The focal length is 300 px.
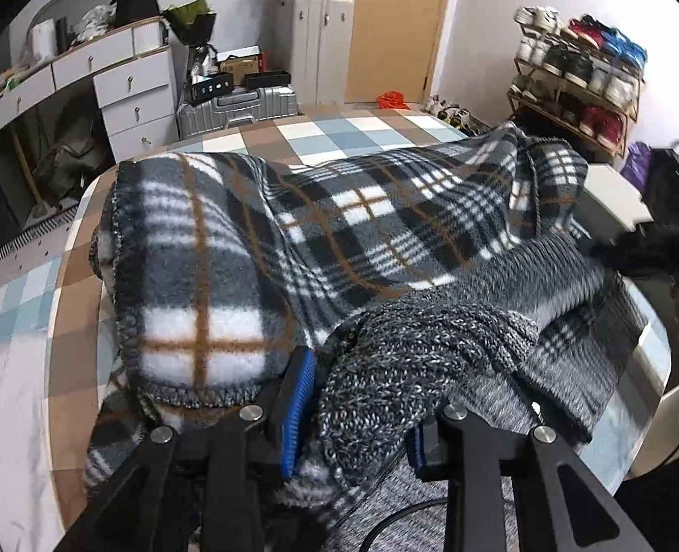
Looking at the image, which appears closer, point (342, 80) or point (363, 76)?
point (342, 80)

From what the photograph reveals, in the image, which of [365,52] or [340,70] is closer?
[340,70]

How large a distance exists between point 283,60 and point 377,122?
107.2cm

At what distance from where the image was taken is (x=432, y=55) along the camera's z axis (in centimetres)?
163.7

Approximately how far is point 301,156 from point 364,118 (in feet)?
0.575

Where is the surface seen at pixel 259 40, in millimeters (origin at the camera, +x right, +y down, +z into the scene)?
(-442, -1259, 1215)

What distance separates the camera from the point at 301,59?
3.426 feet

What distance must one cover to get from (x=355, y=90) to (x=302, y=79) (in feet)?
2.318

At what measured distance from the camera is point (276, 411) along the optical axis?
74mm

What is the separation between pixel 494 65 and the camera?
4.446ft

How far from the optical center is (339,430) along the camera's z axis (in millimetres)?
75

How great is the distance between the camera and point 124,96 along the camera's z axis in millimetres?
815

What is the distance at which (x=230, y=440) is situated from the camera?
6.2 centimetres

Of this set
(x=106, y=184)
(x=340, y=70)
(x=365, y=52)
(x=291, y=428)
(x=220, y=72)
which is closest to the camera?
(x=291, y=428)

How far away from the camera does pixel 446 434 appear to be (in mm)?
69

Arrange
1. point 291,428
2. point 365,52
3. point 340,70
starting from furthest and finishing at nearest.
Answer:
point 365,52, point 340,70, point 291,428

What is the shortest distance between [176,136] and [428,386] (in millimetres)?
1379

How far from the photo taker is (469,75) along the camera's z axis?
5.138 ft

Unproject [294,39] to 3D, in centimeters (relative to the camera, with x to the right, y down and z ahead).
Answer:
(-20.0, -97.9, 96.4)

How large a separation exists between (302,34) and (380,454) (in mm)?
1384

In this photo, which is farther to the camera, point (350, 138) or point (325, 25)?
point (325, 25)

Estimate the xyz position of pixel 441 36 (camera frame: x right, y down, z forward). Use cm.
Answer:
(68.1, -166.7, 152.2)

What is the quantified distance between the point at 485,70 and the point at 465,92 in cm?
24.3
